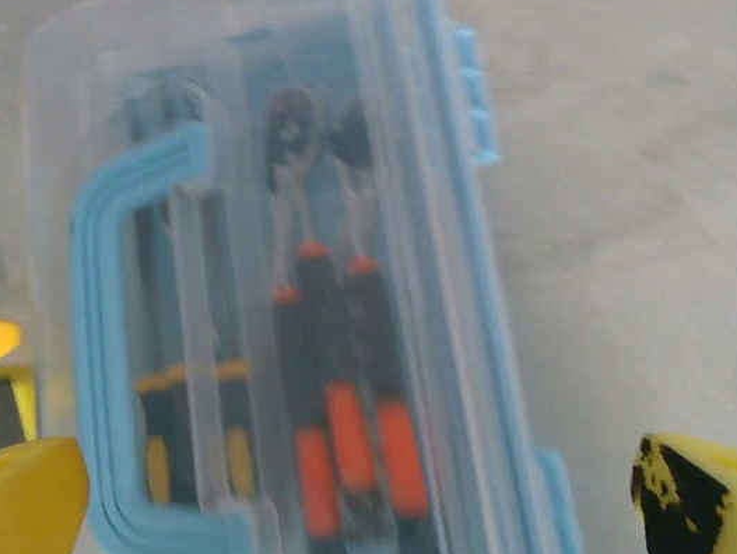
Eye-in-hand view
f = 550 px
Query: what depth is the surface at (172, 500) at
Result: 15.8 cm.
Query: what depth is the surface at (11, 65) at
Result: 37.5 cm.
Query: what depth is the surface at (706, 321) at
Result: 22.2 cm.
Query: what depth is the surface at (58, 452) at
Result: 8.5 cm.
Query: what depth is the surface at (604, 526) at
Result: 22.9 cm.
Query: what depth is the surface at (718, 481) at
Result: 7.5 cm.
